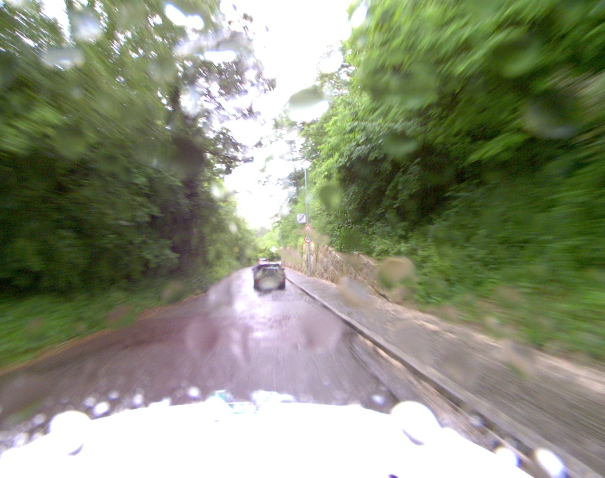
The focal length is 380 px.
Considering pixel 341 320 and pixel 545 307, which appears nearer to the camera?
pixel 545 307

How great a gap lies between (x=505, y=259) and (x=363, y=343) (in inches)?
155

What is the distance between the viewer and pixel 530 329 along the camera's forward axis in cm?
616

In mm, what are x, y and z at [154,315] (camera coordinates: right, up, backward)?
(-4380, -2226, -10535)

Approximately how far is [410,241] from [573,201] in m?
5.30

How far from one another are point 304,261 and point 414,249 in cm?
2110

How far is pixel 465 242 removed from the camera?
10.6 m

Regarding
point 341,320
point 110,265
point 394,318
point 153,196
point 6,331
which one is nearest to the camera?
point 6,331

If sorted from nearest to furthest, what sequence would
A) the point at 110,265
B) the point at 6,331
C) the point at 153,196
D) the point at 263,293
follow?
1. the point at 6,331
2. the point at 110,265
3. the point at 153,196
4. the point at 263,293

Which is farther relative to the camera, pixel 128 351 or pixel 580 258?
pixel 580 258

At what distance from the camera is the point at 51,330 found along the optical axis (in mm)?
6408

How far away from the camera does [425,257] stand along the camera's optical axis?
1132 centimetres

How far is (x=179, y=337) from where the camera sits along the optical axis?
735 centimetres

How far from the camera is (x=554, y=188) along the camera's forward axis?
28.5 feet

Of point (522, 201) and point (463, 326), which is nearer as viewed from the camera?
point (463, 326)

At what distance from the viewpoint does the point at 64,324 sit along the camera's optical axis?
22.5 ft

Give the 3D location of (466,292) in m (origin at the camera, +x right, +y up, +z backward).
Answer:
(3.49, -1.19, -9.15)

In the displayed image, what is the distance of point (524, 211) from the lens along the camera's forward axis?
8707mm

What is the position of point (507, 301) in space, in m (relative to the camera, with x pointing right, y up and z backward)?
(3.60, -1.14, -7.63)

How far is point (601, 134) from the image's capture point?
6155 mm

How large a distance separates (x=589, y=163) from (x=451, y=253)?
364cm

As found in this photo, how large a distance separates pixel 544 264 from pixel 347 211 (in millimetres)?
10665

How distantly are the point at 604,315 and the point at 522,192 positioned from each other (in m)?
3.70
